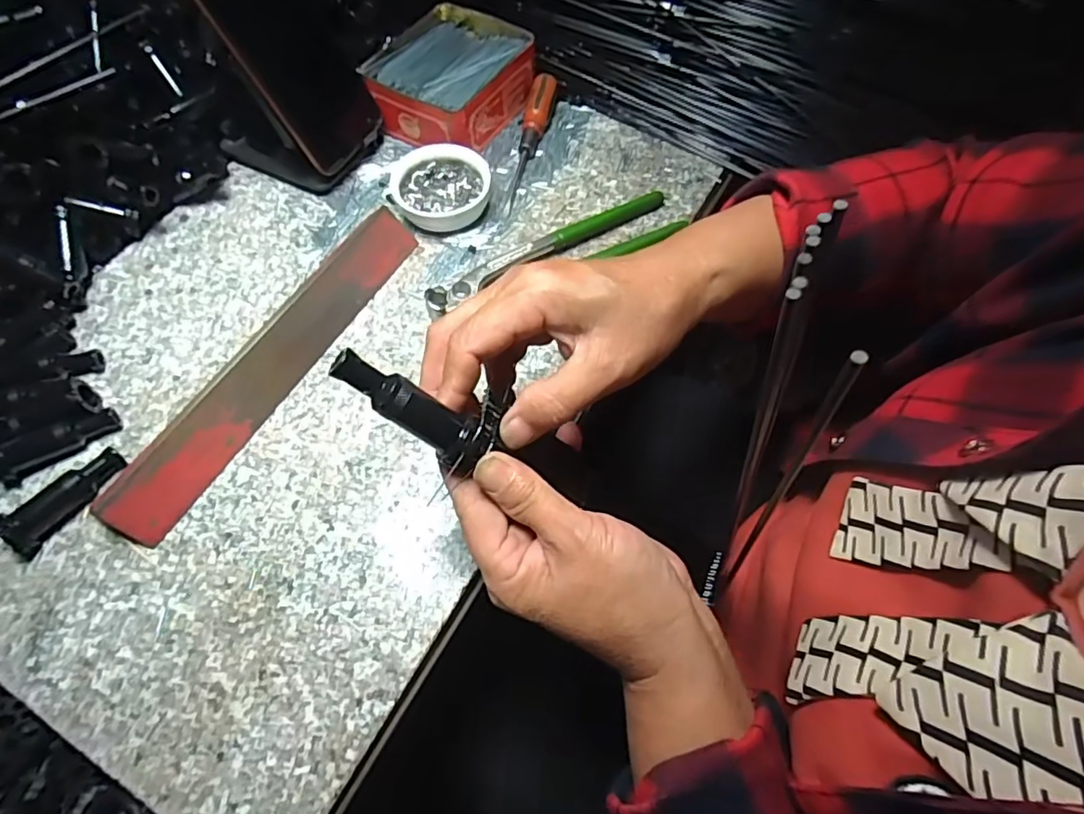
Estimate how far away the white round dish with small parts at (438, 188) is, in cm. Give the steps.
Edges: (387, 188), (490, 188)
Real size ≈ 7.8 cm
Size in pixels = 490 - 387 = 103 px
Focal length ≈ 580 px
Depth = focal length × real size / size in pixels = 580 × 7.8 / 103 = 43.9 cm
